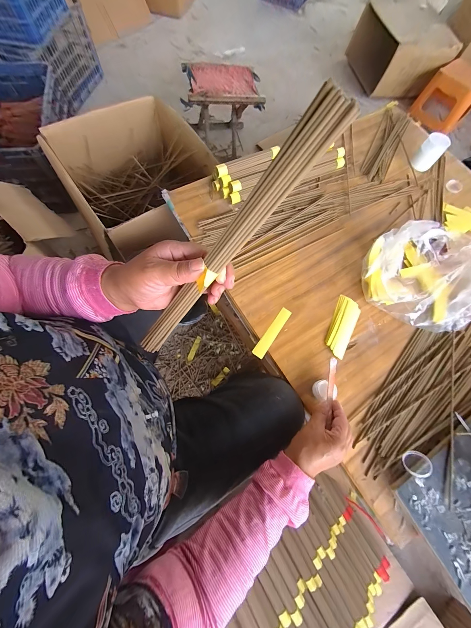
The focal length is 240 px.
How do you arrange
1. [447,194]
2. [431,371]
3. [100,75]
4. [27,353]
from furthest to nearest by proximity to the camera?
[100,75]
[447,194]
[431,371]
[27,353]

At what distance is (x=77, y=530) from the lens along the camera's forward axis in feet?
0.52

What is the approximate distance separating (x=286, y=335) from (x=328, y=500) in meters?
0.57

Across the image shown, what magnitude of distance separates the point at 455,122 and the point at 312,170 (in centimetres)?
141.9

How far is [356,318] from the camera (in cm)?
47.7

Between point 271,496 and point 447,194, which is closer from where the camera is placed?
point 271,496

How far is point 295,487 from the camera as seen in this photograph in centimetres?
31.2

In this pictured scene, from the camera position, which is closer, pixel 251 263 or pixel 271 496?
pixel 271 496

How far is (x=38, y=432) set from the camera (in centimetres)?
17.8

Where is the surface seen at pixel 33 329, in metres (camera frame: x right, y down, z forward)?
(-0.184, 0.014, 0.217)

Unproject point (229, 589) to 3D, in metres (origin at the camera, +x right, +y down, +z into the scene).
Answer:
(-0.007, 0.301, 0.260)

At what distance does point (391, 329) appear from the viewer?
0.48 metres

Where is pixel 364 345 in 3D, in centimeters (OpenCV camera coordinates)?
(25.0, 6.1, 46.0)

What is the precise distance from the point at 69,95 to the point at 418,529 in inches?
75.75

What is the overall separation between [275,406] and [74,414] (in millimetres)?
270

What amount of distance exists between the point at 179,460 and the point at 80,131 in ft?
3.00

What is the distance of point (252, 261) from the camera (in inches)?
19.72

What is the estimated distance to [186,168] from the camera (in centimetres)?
70.5

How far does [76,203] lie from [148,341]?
20.61 inches

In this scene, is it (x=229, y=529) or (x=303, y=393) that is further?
(x=303, y=393)

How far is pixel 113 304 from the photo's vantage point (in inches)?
10.85

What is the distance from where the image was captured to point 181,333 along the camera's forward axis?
0.87 metres

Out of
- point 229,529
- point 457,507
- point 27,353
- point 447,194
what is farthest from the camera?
point 447,194
